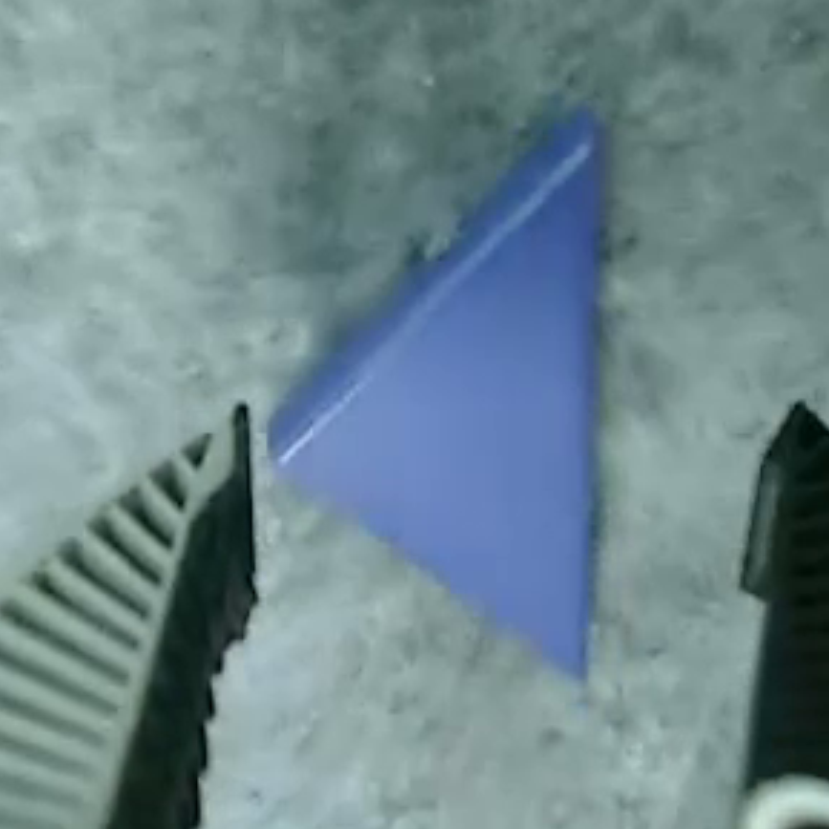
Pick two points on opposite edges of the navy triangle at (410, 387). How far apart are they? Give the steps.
Physical span ≈ 3.2 cm
Opposite edges: (300, 384), (599, 393)
Span in the image = √((599 − 300)² + (393 − 384)²) = 299 px
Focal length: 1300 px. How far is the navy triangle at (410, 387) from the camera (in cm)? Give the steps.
Depth = focal length × physical span / span in the image = 1300 × 3.2 / 299 = 13.9 cm
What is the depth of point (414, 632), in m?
0.156
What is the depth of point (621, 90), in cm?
12.9
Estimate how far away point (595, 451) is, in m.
0.146
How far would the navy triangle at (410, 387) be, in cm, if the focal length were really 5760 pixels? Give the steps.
Depth = focal length × physical span / span in the image = 5760 × 3.2 / 299 = 61.6 cm
